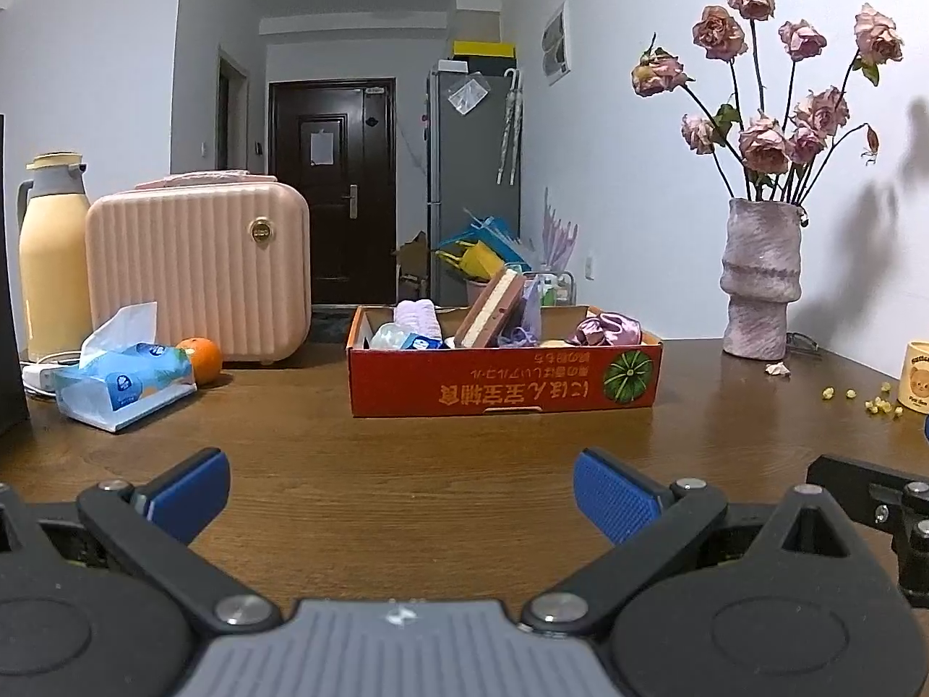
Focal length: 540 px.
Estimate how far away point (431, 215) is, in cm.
324.0
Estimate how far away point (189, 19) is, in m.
2.65
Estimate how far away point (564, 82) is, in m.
2.22
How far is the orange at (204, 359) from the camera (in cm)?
63.5
